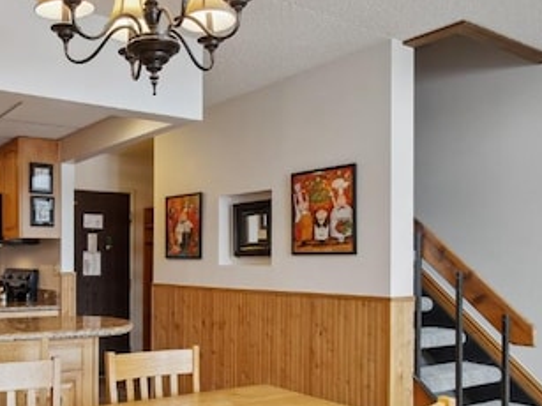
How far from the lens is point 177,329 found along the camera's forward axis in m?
4.74

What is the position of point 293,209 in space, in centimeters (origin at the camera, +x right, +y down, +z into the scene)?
(13, 4, 384)

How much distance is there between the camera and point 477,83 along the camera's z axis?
4249 mm

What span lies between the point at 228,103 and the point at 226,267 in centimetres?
118

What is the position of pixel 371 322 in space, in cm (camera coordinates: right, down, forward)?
(53, 64, 333)

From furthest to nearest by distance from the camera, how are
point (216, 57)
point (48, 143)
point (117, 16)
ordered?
point (48, 143) > point (216, 57) > point (117, 16)

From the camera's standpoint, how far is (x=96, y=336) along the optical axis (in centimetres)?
291

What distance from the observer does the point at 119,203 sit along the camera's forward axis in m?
6.31

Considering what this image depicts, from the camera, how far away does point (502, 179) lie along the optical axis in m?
4.07

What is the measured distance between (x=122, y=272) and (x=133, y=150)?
131 centimetres

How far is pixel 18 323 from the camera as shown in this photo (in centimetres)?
310

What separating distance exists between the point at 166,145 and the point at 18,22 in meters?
2.35

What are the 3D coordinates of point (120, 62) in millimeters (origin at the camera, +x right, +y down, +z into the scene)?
(-769, -710, 3102)

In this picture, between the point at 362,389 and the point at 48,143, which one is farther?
the point at 48,143

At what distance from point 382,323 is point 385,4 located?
5.13ft

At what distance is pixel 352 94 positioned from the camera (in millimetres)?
3593

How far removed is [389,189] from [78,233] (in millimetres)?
3735

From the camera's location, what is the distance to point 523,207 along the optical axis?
397 cm

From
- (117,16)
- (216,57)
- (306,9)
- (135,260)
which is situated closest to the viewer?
(117,16)

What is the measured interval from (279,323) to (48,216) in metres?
1.90

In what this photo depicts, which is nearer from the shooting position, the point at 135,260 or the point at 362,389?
the point at 362,389

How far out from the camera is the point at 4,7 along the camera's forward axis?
2.71 m
